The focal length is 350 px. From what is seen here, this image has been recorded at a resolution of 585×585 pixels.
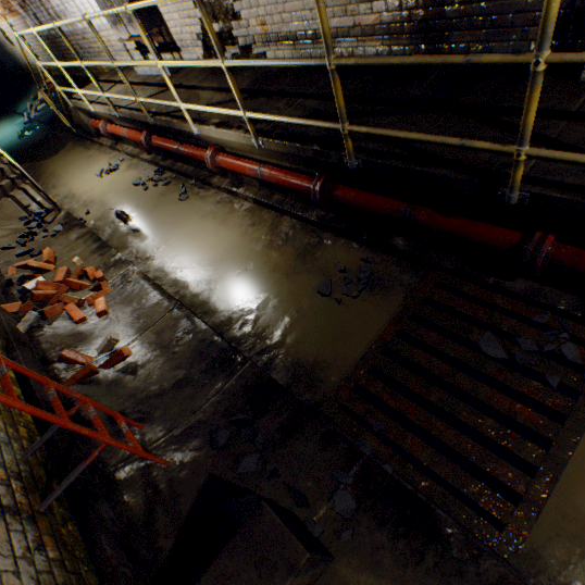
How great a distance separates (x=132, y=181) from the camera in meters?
6.48

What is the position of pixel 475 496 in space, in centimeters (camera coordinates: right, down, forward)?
(110, 123, 206)

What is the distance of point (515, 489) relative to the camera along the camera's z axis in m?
2.02

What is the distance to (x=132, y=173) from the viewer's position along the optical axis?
6695mm

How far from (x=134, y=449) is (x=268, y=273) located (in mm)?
2187

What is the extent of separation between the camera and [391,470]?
7.51 ft

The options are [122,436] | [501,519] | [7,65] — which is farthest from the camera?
[7,65]

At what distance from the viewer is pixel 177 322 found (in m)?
3.63

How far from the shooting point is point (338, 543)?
2.01 meters

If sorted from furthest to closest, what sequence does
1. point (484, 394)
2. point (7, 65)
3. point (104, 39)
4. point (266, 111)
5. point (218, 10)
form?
1. point (7, 65)
2. point (104, 39)
3. point (218, 10)
4. point (266, 111)
5. point (484, 394)

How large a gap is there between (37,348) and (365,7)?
469 cm

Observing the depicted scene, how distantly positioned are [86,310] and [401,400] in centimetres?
366

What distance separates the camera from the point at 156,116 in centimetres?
512

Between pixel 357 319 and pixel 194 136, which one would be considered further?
pixel 194 136

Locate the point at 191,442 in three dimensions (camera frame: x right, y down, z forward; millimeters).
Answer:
(-781, 1163, 2635)

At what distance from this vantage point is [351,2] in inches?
138

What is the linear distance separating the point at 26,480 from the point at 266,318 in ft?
7.06

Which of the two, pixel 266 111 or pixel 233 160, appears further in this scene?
pixel 233 160

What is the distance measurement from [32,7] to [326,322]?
37.6ft

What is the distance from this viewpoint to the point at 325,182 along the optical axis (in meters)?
3.56

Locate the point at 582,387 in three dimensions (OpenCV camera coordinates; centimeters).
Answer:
(187, 62, 225)

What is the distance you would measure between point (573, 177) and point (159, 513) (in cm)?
327

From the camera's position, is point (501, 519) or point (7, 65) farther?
point (7, 65)
